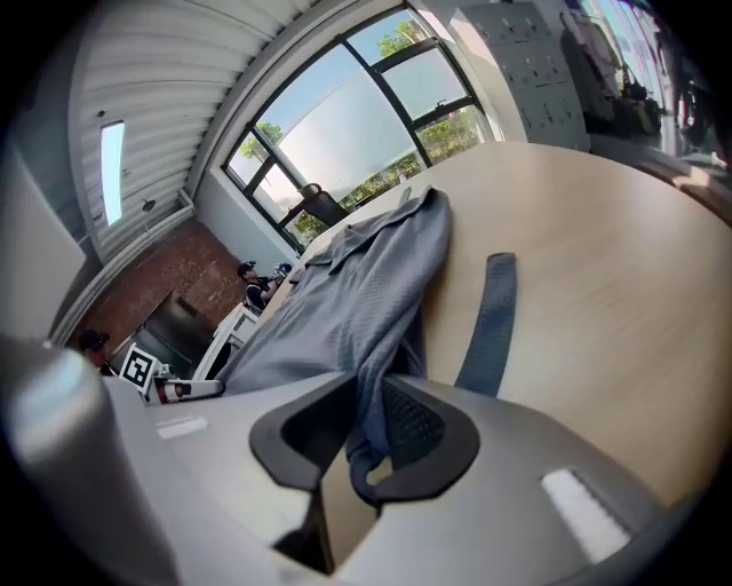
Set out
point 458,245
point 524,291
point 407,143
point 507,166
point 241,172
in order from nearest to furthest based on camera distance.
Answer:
1. point 524,291
2. point 458,245
3. point 507,166
4. point 407,143
5. point 241,172

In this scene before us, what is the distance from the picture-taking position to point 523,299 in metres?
0.117

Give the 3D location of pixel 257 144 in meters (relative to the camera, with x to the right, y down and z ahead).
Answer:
(-1.665, -2.131, 1.807)

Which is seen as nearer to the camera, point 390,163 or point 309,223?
point 390,163

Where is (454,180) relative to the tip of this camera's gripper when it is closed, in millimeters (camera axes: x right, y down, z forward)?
(213, -325, 255)

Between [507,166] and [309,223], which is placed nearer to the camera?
[507,166]

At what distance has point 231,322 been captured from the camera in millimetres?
1118

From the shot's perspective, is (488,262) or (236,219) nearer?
(488,262)

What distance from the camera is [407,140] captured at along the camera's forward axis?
1704 mm

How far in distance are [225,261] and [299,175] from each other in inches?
85.05

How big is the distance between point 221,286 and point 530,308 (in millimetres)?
3762

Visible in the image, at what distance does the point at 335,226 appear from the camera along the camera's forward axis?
2.741 ft

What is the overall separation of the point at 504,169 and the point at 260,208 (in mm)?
3280

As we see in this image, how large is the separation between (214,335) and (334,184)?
7.573 ft

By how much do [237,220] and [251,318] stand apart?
2.179m

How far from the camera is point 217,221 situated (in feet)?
7.861

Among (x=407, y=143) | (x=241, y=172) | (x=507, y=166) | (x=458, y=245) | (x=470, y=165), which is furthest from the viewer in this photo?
(x=241, y=172)

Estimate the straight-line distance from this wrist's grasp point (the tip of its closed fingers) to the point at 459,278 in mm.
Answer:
138

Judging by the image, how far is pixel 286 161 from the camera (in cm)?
199.2

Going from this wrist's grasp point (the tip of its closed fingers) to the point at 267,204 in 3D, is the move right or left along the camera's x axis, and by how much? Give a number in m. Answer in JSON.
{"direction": "left", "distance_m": 1.742}

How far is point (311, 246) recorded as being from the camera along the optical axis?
0.838 metres

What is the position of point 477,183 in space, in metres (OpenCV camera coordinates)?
(0.214, -0.215, 0.284)

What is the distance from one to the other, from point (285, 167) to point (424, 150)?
190.1 cm

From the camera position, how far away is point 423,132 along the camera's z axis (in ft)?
5.234

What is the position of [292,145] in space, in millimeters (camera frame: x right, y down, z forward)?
(-1096, -1994, 1853)

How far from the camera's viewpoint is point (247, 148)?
1.834m
